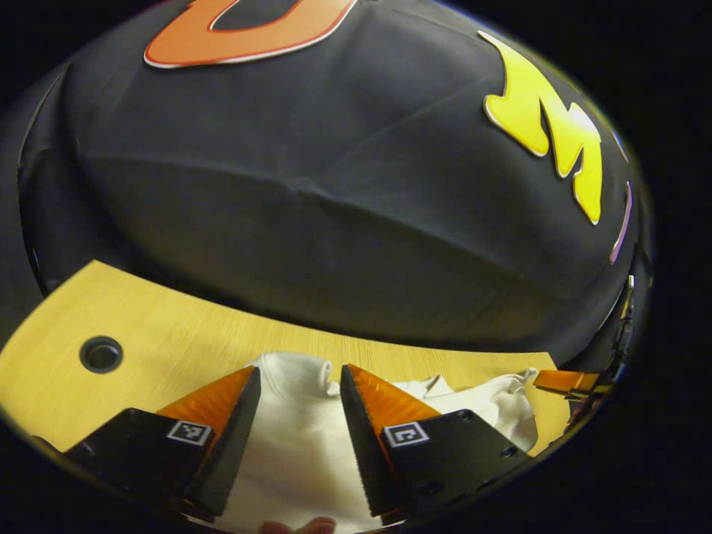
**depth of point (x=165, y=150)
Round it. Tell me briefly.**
Approximately 17 centimeters.

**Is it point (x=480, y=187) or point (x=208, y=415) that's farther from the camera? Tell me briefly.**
Point (x=480, y=187) is the farther one.

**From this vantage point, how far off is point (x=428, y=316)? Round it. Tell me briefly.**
Roughly 40 centimeters.

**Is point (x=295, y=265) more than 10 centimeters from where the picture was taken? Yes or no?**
Yes.

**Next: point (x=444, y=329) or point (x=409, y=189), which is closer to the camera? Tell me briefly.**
The closer one is point (x=409, y=189).

